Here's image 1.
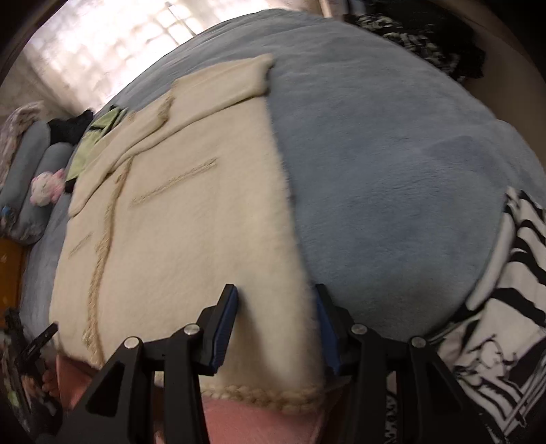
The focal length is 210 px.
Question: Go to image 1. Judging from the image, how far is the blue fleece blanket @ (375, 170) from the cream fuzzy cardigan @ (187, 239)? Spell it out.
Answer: sixteen centimetres

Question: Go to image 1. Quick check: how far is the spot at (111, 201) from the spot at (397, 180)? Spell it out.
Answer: thirty-seven centimetres

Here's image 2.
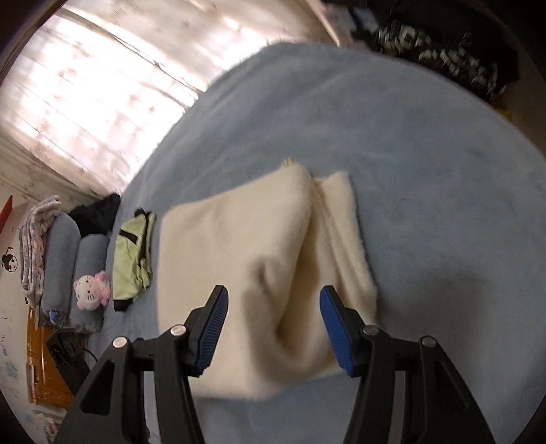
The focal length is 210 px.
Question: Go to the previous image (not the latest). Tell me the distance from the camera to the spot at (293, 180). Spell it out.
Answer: seventeen centimetres

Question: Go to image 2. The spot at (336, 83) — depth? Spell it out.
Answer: thirty-four centimetres

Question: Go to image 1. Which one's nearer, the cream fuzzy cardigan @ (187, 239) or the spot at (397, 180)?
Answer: the spot at (397, 180)

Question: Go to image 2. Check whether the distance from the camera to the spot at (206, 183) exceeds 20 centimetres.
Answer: yes

